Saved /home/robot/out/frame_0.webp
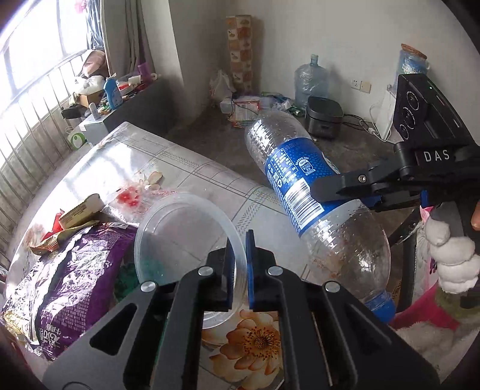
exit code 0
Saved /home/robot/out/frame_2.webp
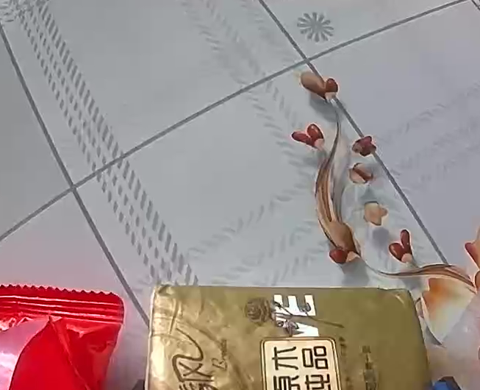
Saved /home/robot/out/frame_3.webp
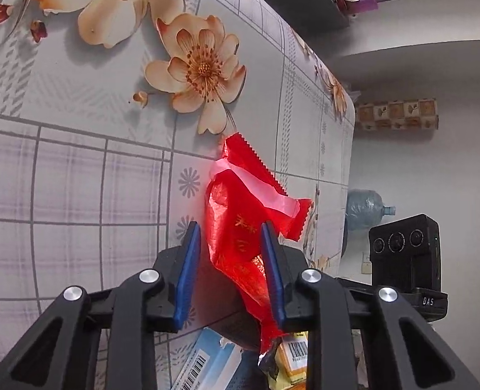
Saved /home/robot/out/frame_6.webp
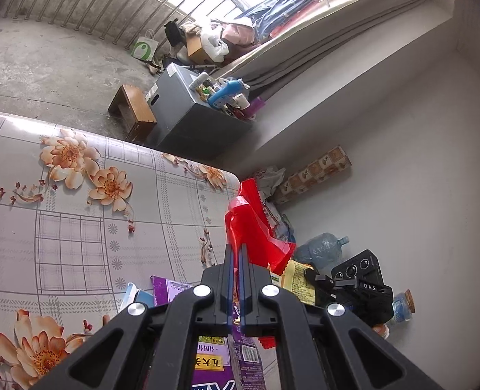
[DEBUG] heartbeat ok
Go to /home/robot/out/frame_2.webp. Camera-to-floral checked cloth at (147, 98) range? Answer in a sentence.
The distance between the lens and the floral checked cloth at (147, 98) is 6.2 inches.
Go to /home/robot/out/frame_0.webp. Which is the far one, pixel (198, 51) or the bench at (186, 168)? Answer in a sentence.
Between the bench at (186, 168) and pixel (198, 51), the one that lies farther from the camera is pixel (198, 51).
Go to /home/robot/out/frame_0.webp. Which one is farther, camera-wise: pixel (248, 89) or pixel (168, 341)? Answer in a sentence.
Between pixel (168, 341) and pixel (248, 89), the one that lies farther from the camera is pixel (248, 89).
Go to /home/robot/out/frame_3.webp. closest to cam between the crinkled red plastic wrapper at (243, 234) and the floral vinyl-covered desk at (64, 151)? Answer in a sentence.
Looking at the crinkled red plastic wrapper at (243, 234) and the floral vinyl-covered desk at (64, 151), the camera sits closer to the floral vinyl-covered desk.
